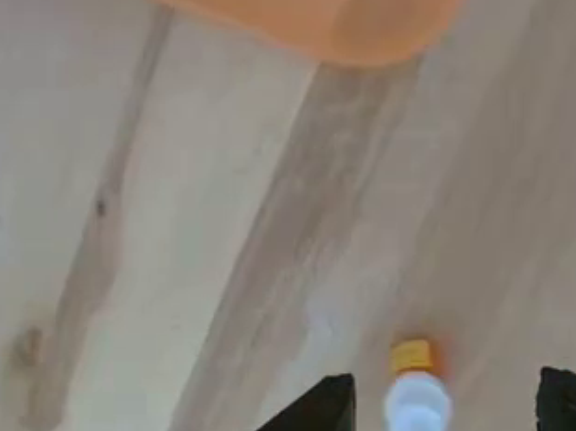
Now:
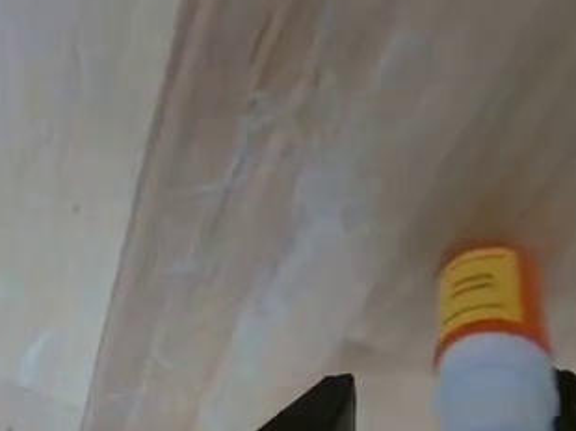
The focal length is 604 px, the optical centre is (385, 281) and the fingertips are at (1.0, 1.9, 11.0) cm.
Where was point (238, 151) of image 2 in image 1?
[277, 288]
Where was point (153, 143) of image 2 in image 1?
[232, 282]
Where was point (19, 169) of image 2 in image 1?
[150, 302]
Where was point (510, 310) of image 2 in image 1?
[423, 365]
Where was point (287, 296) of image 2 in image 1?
[296, 378]
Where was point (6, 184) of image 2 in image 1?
[139, 311]
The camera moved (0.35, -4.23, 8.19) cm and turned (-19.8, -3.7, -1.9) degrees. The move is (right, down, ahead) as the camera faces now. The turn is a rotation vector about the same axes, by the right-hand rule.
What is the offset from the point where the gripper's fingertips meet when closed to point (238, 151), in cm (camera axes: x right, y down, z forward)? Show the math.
Same point in image 1: (277, 288)
Lens distortion: small
With the camera's turn undone = (277, 288) rotated by (19.8, 3.7, 1.9) degrees = (315, 69)
Parallax in y = 69 − 151 = -82 px
Pixels from centre = 69 − 281 = -212 px
Depth = (focal length × move down − pixels from centre × move ahead) / parallax = (604 × (-4.23) − (-212) × 8.19) / (-82) = (-2554.92 − (-1736.28)) / (-82) = -818.64 / (-82) = 10.0 cm
Right of the camera = (x − centre x) × depth / focal length = (238 − 385) × 10.0 / 604 = -2.4 cm
Down from the camera = (y − centre y) × depth / focal length = (151 − 281) × 10.0 / 604 = -2.2 cm
From the fingertips = (right, down, depth) − fingertips = (-2.4, -2.2, 10.0) − (1.0, 1.9, 11.0) = (-3.4, -4.1, -1.0) cm
If I closed now, would that point be between the fingertips? no
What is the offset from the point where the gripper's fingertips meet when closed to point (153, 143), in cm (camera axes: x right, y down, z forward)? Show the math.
Same point in image 1: (232, 282)
Lens distortion: small
With the camera's turn undone = (232, 282) rotated by (19.8, 3.7, 1.9) degrees = (269, 61)
Parallax in x = 269 − 153 = 116 px
Pixels from centre = 269 − 385 = -116 px
Depth = (focal length × move right − pixels from centre × move ahead) / parallax = (604 × 0.35 − (-116) × 8.19) / 116 = (211.4 − (-950.04)) / 116 = 1161.44 / 116 = 10.0 cm
Right of the camera = (x − centre x) × depth / focal length = (153 − 385) × 10.0 / 604 = -3.8 cm
Down from the camera = (y − centre y) × depth / focal length = (143 − 281) × 10.0 / 604 = -2.3 cm
From the fingertips = (right, down, depth) − fingertips = (-3.8, -2.3, 10.0) − (1.0, 1.9, 11.0) = (-4.8, -4.2, -1.0) cm
If I closed now, would that point be between the fingertips? no
